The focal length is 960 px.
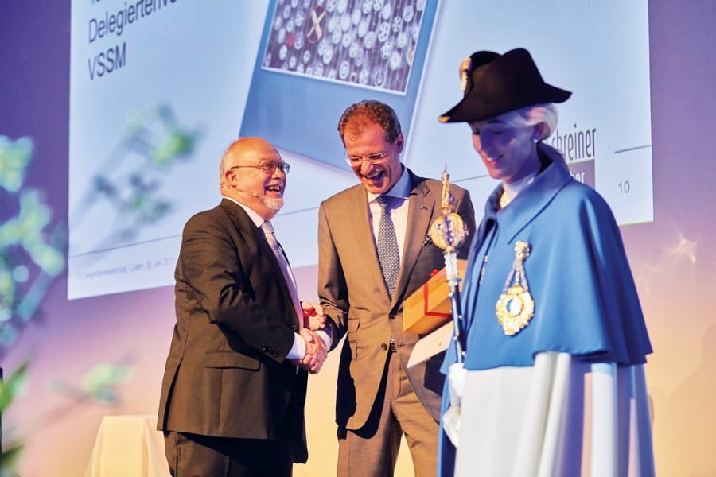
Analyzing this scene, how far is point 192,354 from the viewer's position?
10.3 ft

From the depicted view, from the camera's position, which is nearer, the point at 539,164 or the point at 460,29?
the point at 539,164

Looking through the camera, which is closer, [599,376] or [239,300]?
[599,376]

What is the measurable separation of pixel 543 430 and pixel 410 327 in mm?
812

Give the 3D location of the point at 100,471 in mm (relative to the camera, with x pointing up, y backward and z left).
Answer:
(-1190, -4895, 1312)

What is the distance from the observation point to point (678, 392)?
3.26 meters

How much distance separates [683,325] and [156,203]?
329 centimetres

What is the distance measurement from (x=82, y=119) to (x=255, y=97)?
1.75 metres

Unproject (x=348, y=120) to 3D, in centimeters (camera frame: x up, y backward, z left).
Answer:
(39, -319, 3)

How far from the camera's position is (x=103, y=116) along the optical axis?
6.03 m

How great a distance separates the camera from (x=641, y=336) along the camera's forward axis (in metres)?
2.00

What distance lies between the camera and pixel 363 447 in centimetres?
301

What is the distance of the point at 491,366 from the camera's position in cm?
205

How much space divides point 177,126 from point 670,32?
3011 mm

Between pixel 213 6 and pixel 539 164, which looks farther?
pixel 213 6

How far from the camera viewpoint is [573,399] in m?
1.94

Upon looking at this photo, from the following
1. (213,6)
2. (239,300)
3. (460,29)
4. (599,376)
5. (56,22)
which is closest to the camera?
(599,376)

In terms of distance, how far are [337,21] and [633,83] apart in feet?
5.28

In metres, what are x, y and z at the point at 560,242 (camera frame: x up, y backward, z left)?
(-0.01, -2.00, -0.42)

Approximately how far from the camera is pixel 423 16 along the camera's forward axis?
13.5ft

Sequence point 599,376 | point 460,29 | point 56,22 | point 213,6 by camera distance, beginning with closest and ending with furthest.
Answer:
point 599,376 < point 460,29 < point 213,6 < point 56,22

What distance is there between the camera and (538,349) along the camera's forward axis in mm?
1945

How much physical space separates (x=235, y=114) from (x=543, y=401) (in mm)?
3459
